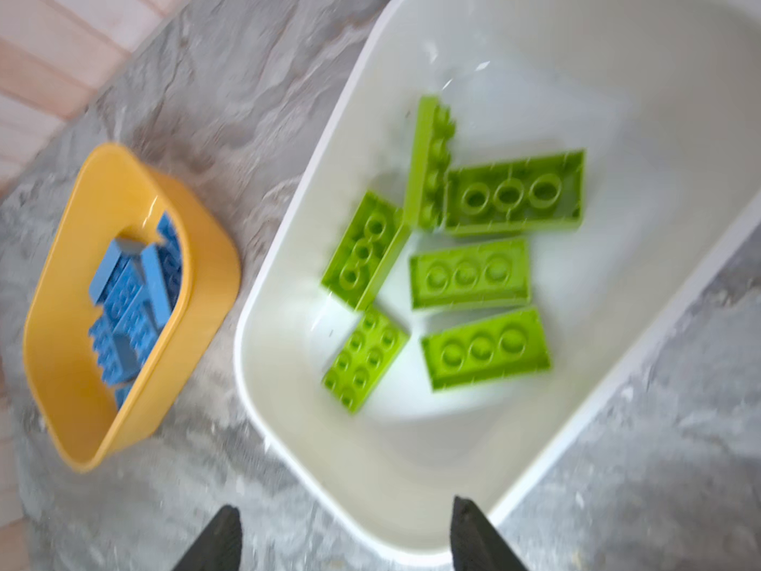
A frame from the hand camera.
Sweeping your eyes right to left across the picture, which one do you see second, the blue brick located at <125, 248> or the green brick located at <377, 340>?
the blue brick
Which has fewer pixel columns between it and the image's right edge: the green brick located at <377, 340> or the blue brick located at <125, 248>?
the green brick
